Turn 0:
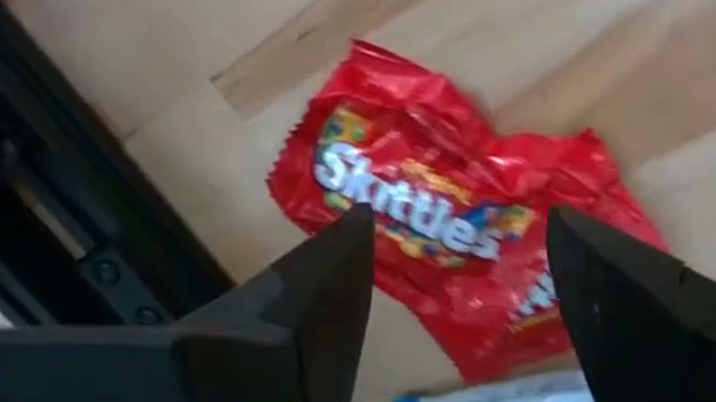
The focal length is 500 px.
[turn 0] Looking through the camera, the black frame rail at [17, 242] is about 0.17 metres away.
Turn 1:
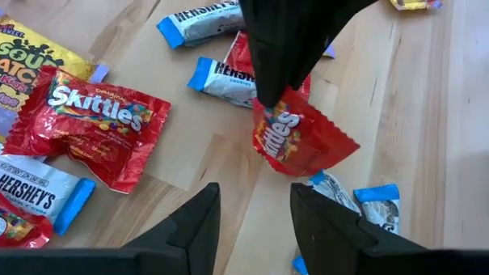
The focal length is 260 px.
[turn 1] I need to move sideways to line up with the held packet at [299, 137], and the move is 0.03 metres right.
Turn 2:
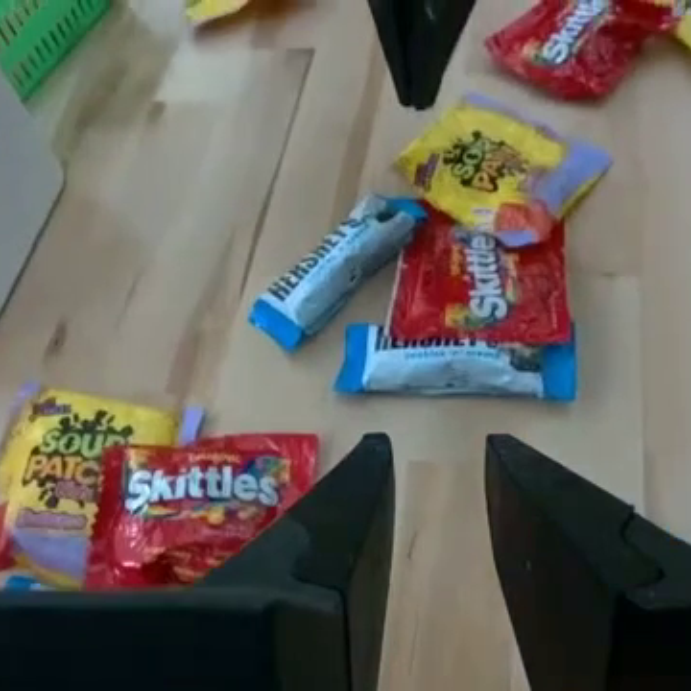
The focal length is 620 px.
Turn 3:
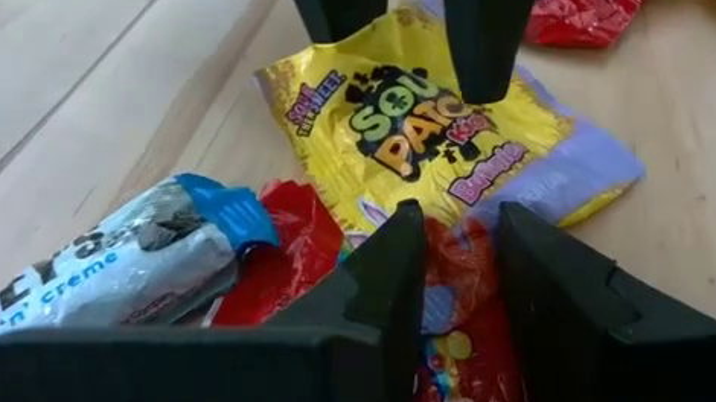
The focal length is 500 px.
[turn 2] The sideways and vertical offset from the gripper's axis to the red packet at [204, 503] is 0.08 metres left and 0.07 metres down.
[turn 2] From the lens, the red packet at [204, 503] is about 0.23 metres away.
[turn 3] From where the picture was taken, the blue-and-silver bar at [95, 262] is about 0.09 metres away.
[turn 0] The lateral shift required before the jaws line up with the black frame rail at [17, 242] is 0.15 metres left.
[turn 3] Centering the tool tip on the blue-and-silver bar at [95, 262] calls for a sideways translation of 0.07 metres left.
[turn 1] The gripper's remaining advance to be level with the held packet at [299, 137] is 0.04 metres.
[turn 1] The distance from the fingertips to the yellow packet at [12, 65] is 0.17 metres.
